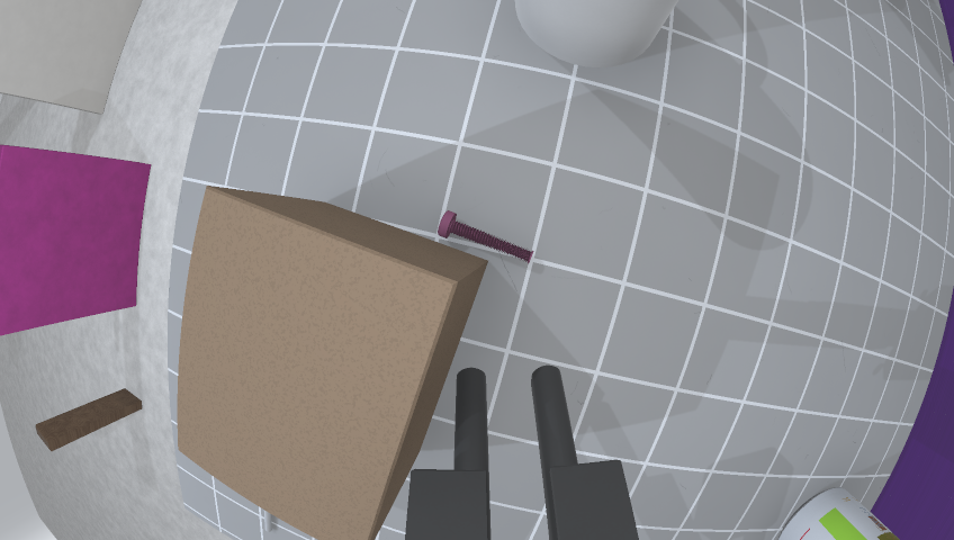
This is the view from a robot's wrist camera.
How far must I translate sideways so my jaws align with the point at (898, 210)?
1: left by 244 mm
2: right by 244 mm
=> 2
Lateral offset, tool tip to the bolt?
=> Left by 9 mm.
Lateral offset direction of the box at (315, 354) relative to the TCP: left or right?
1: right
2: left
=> 2
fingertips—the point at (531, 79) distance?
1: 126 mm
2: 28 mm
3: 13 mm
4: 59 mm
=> 1
